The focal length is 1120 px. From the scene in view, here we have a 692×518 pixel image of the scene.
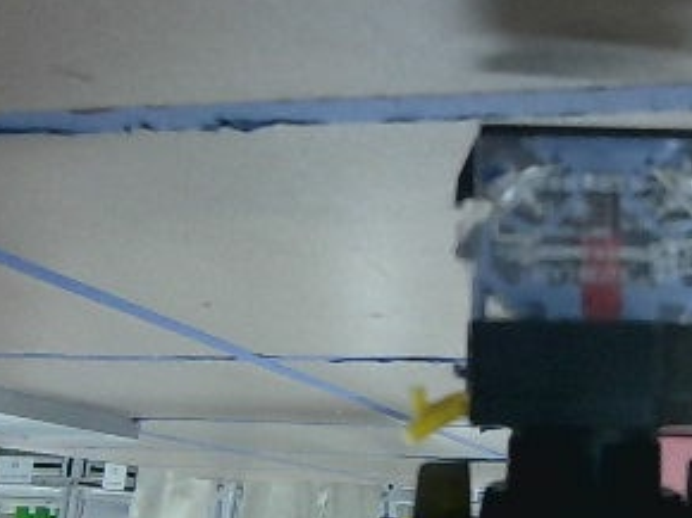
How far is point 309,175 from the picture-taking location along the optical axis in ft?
0.698

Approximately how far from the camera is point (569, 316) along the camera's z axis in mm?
133

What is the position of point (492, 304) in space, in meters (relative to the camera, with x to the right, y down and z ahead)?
(0.020, 0.006, 0.150)

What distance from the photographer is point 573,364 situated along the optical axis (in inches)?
5.25

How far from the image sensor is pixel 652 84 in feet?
0.513

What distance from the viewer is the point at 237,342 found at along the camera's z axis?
1.365 feet

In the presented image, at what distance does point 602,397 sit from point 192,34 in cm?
7.4

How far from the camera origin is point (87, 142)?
0.673ft

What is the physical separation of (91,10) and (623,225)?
0.247 ft

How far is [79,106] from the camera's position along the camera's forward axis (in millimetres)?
188

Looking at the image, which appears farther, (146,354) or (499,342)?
(146,354)

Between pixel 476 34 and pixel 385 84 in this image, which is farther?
pixel 385 84

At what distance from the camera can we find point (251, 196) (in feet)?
0.758

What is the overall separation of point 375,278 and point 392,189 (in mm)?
80

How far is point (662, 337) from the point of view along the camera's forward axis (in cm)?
13.2

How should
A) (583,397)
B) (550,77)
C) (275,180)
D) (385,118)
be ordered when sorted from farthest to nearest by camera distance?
(275,180), (385,118), (550,77), (583,397)

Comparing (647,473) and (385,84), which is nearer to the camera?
(647,473)

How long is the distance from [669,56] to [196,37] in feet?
0.213

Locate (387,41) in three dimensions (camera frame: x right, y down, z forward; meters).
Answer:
(0.006, -0.029, 0.151)

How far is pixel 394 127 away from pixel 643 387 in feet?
0.227

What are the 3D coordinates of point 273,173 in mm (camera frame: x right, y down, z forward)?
(-13, -16, 213)

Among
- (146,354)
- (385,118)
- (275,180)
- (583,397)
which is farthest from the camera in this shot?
(146,354)

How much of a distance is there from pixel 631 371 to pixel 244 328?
0.257m
